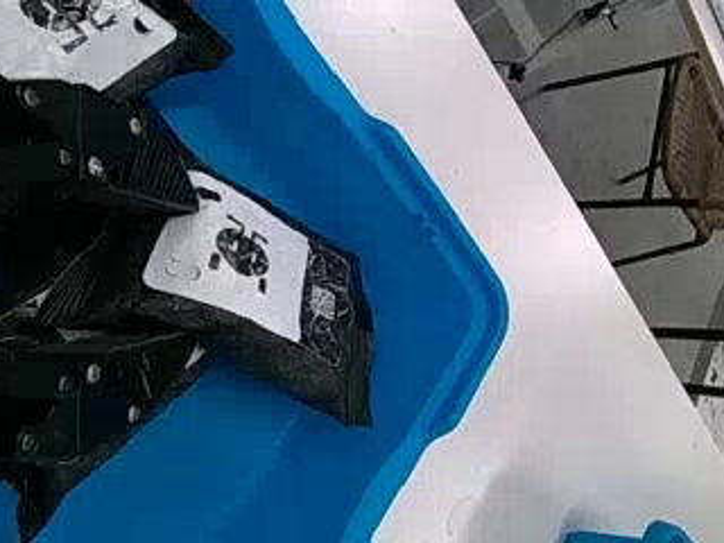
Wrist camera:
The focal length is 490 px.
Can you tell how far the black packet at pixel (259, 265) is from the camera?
approx. 20.1 cm
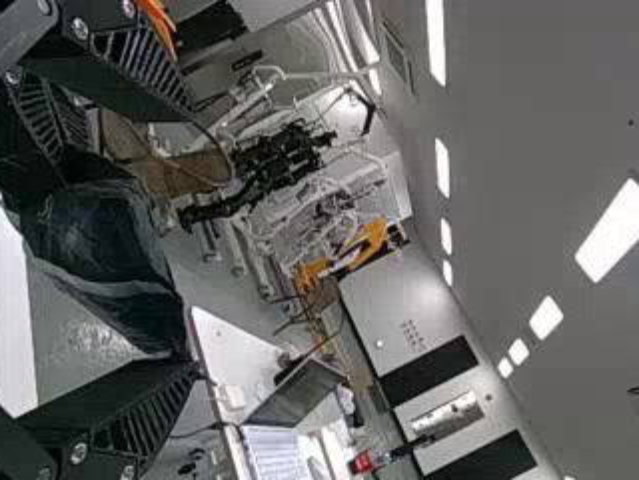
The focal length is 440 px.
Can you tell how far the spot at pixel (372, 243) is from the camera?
approx. 643.2 cm
